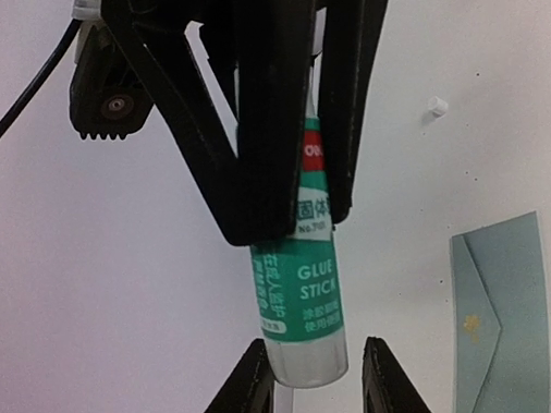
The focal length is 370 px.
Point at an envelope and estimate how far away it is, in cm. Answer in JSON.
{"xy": [503, 360], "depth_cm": 30.0}
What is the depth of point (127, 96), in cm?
14.1
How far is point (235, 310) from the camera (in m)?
0.617
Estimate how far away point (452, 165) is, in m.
0.439
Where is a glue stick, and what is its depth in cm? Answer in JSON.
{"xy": [295, 270], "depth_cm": 7.3}
